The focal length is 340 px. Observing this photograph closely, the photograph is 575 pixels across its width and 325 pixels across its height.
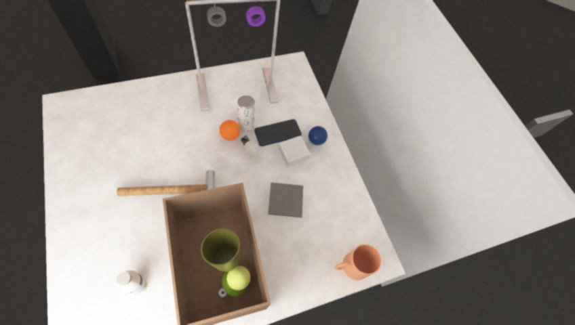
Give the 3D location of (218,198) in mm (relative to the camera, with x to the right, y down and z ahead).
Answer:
(-185, 98, 905)

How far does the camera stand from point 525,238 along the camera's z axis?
5.912 feet

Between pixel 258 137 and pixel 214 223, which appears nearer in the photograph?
pixel 214 223

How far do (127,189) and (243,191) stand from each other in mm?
372

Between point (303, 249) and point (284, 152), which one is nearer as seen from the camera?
point (303, 249)

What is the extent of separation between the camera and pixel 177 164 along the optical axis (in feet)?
3.46

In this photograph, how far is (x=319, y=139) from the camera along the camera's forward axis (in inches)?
43.10

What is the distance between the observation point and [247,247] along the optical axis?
95.9 cm

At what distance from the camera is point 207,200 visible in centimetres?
89.8

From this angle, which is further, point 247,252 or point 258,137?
point 258,137

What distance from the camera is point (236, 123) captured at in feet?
3.56

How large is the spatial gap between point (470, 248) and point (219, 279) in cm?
71.5

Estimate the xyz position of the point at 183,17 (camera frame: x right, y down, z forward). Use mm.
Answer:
(-702, -977, 2272)

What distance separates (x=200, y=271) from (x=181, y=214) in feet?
0.53

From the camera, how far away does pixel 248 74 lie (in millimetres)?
1253

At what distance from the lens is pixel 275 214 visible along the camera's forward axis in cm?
100.7

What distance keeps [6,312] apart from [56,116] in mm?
929

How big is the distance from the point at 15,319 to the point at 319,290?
1.32 metres

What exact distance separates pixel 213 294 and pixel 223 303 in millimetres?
34

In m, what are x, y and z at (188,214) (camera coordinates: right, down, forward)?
(-0.279, 0.146, 0.947)

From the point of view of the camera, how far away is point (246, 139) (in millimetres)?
1085
